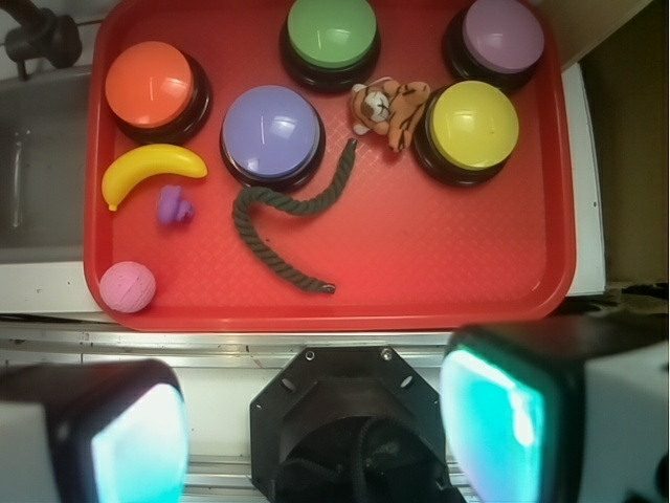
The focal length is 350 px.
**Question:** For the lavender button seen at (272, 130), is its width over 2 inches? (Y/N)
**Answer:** Y

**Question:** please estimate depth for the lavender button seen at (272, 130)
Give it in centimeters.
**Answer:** I'd estimate 25.9 centimeters.

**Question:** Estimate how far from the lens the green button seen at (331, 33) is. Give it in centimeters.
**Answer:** Around 26.7 centimeters.

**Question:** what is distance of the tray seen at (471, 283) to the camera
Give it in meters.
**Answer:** The tray seen at (471, 283) sits about 0.294 meters away.

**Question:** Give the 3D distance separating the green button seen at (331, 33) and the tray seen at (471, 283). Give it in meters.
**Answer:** The distance is about 0.236 meters.

